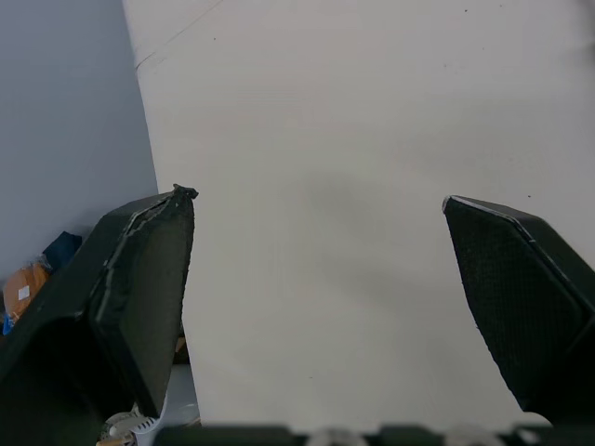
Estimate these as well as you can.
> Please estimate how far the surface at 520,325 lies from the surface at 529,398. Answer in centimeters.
1.3 cm
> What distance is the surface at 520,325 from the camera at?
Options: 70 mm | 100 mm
70 mm
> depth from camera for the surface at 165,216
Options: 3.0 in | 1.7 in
3.0 in
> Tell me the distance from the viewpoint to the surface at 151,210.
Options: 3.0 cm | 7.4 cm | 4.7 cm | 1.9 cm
7.4 cm
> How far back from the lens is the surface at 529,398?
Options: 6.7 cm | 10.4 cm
6.7 cm
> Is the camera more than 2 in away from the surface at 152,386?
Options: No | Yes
Yes
